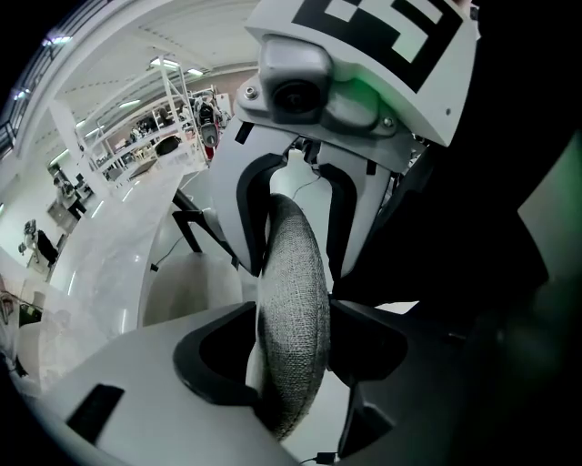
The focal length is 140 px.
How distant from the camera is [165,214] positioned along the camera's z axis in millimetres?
192

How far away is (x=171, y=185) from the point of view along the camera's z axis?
24.5 cm

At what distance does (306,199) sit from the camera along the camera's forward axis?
1.36 metres

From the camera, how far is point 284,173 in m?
1.67

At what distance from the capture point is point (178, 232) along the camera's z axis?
1059 mm

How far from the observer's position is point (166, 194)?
0.23 m

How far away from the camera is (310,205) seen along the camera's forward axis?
130.7 centimetres

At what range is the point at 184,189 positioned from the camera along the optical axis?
148.5cm
